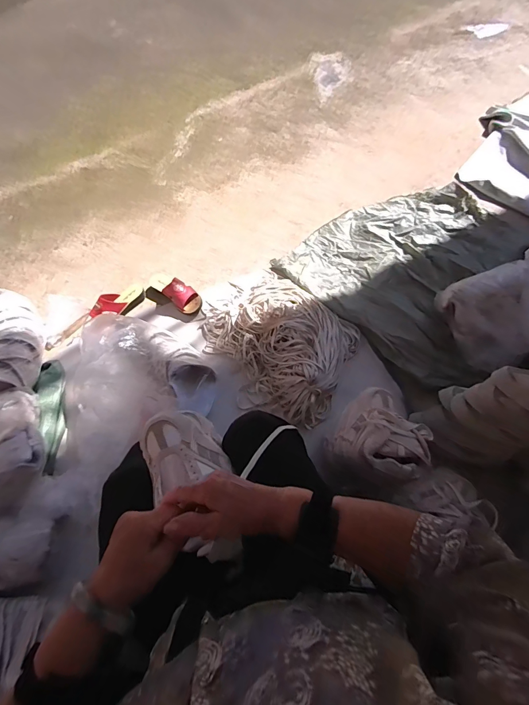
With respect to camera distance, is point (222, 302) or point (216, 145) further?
point (216, 145)

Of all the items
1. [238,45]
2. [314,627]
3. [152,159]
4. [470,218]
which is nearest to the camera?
[314,627]

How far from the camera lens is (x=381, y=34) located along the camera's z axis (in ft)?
6.95

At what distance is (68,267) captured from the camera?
1.33 m

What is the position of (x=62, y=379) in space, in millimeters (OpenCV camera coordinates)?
(-636, 84, 1081)

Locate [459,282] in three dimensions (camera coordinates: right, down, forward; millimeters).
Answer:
(567, -203, 1001)

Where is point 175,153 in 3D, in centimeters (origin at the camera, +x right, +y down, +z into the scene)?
(-42.2, -95.0, 163.7)

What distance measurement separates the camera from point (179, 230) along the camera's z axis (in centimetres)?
136.7

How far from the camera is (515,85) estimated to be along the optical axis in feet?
5.67

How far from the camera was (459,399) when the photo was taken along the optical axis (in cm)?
81.2

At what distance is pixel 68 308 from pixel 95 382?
1.249 ft

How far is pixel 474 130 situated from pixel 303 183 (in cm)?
82.5

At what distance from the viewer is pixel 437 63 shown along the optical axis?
1.88 metres

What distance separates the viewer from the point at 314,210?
1377mm

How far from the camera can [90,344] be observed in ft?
3.01

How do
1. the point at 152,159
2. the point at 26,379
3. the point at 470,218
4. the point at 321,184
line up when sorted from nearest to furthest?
the point at 26,379 → the point at 470,218 → the point at 321,184 → the point at 152,159

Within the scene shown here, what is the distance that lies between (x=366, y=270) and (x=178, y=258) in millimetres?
690

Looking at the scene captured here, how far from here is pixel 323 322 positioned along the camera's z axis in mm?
1028

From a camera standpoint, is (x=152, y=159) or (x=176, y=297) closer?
(x=176, y=297)

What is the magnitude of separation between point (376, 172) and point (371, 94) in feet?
2.26

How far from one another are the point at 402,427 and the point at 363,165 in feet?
4.20

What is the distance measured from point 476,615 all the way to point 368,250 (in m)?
1.14

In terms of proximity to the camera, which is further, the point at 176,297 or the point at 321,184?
the point at 321,184
